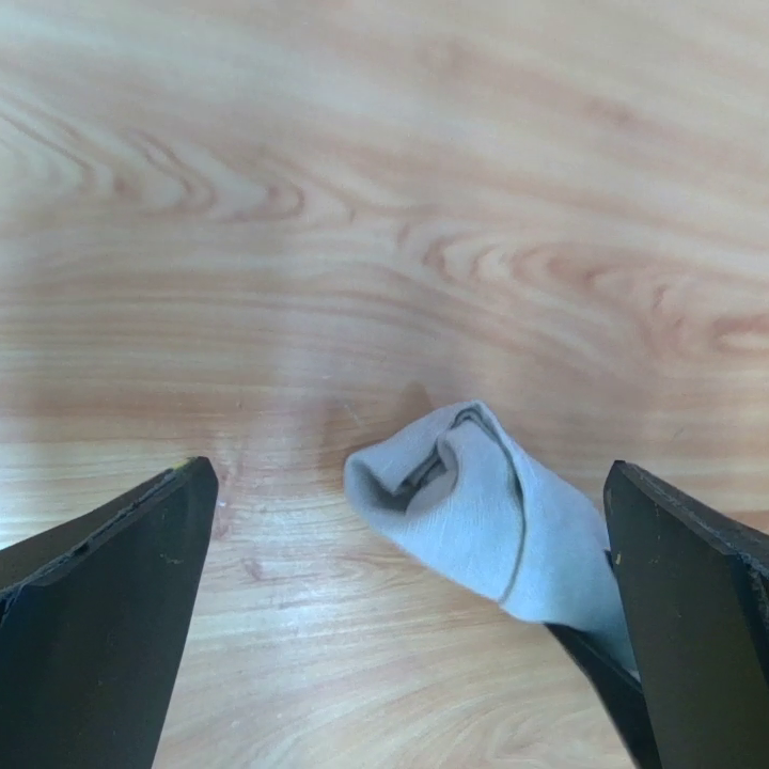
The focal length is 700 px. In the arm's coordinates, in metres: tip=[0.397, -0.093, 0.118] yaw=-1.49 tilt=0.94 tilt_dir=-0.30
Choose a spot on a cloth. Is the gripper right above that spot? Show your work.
Cloth: pixel (476, 511)
Spot straight below the gripper: (282, 438)
Error right in the picture ≈ 0.051 m
Error up in the picture ≈ -0.021 m
Picture right, in the arm's axes = (cos(yaw), sin(yaw)) = (cos(-1.49), sin(-1.49)) = (0.081, -0.997)
Picture up, in the arm's axes = (-sin(yaw), cos(yaw)) = (0.997, 0.081)
Move = error right · picture right + error up · picture up = 0.051 · (0.081, -0.997) + (-0.021) · (0.997, 0.081) = (-0.017, -0.053) m
Target = tip + move = (0.397, -0.093) + (-0.017, -0.053) = (0.380, -0.146) m
Length of the move = √((-0.017)² + (-0.053)²) = 0.056 m
Lined up (within 0.02 m)? 0.056 ≥ 0.02, so no
